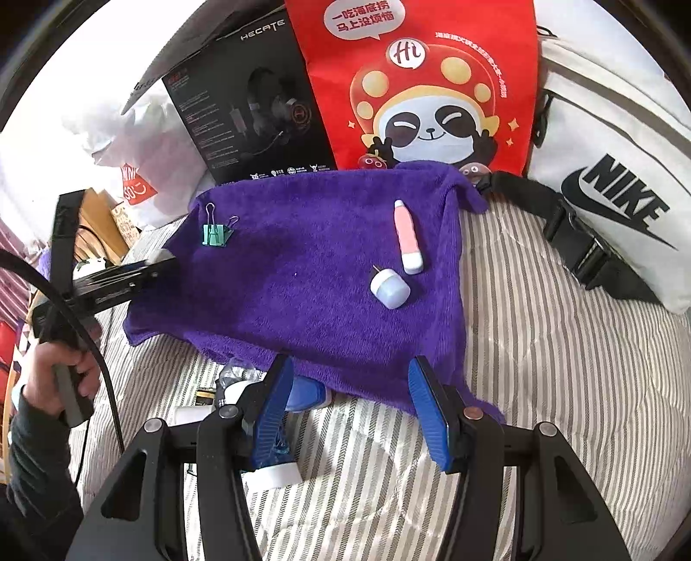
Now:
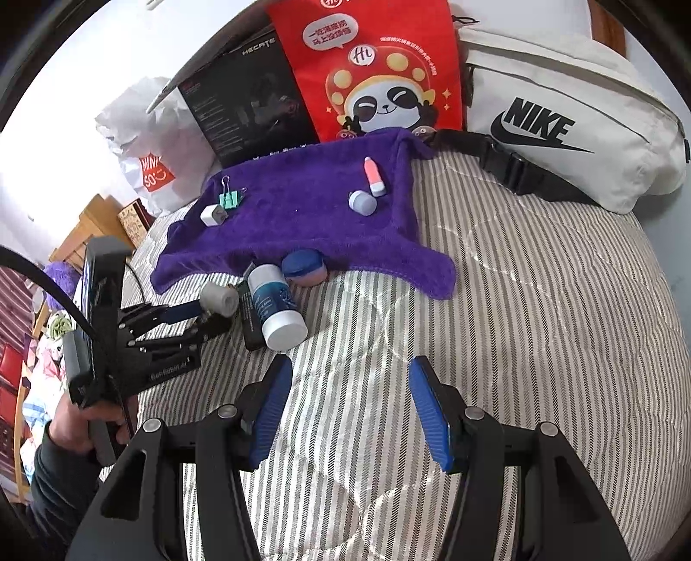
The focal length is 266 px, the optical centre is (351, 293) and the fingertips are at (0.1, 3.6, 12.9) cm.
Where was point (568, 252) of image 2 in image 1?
[626, 382]
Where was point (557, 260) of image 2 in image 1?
[615, 396]
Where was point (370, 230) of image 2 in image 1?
[397, 337]
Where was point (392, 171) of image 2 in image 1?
[432, 231]
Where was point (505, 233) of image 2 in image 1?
[568, 355]
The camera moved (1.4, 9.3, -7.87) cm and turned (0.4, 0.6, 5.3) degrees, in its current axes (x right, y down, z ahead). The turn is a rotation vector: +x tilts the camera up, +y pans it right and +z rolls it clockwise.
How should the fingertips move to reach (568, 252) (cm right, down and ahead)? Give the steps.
Match in image 1: (626, 382)
Lens distortion: too large to triangulate
Estimated depth ≈ 19.6 cm
Right of the camera ≈ 21.5 cm
Down from the camera ≈ -4.0 cm
From the fingertips = (right, down, depth) - fingertips = (21.5, -4.0, 19.6) - (0.1, 3.6, 12.9) = (21.4, -7.6, 6.7) cm
Is that point where the fingertips would close? no
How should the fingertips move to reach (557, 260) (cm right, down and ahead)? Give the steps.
Match in image 1: (615, 396)
Lens distortion: too large to triangulate
Estimated depth ≈ 19.5 cm
Right of the camera ≈ 19.6 cm
Down from the camera ≈ -3.1 cm
From the fingertips = (right, down, depth) - fingertips = (19.6, -3.1, 19.5) - (0.1, 3.6, 12.9) = (19.5, -6.7, 6.6) cm
Is that point where the fingertips would close? no
